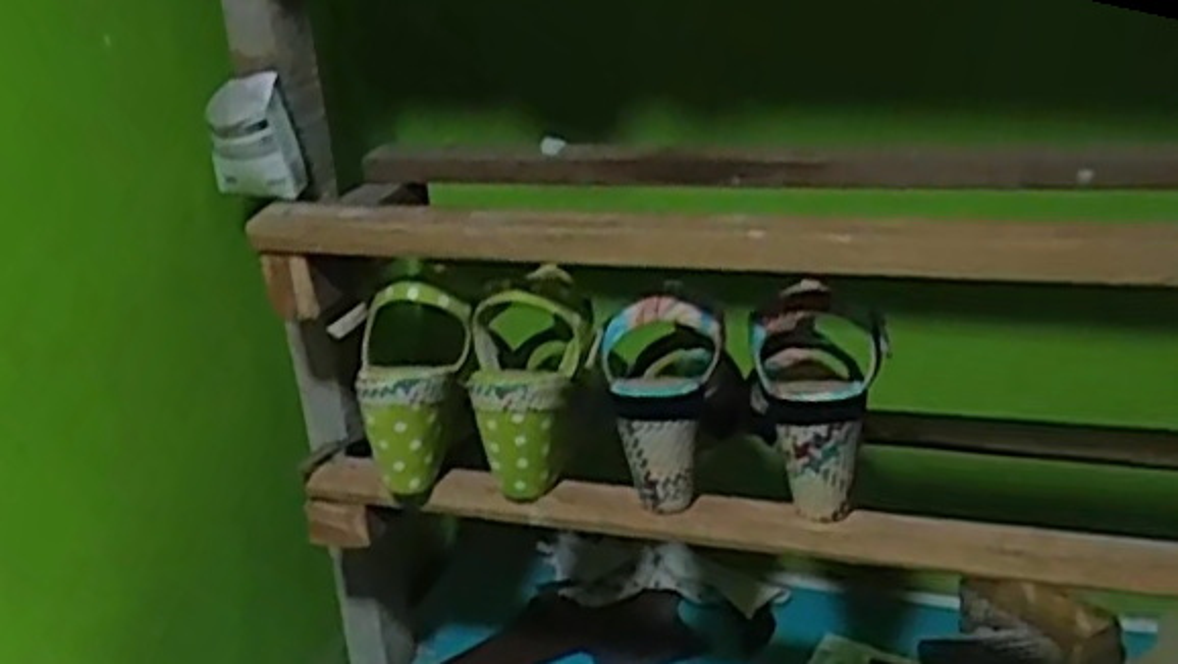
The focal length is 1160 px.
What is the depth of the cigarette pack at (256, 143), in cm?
78.8
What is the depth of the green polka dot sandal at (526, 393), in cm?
77.6
